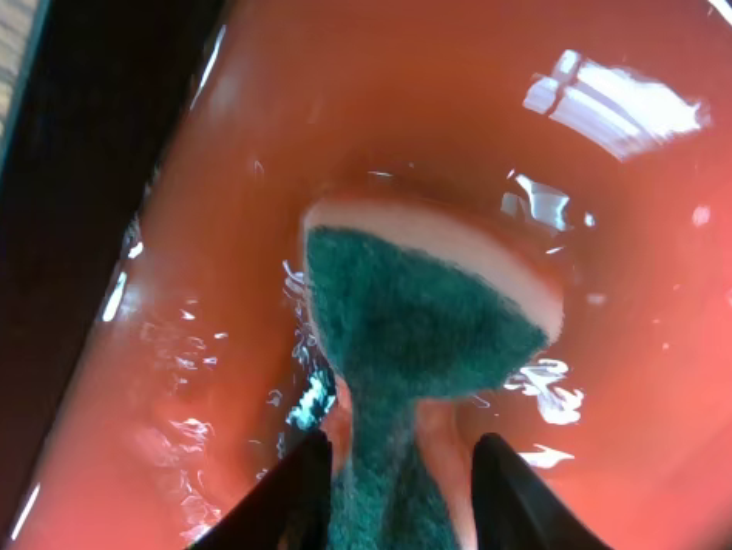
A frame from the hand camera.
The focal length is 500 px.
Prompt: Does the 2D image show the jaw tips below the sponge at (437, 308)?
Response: yes

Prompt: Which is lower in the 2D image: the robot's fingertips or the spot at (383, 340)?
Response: the robot's fingertips

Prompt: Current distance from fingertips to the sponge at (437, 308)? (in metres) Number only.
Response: 0.032

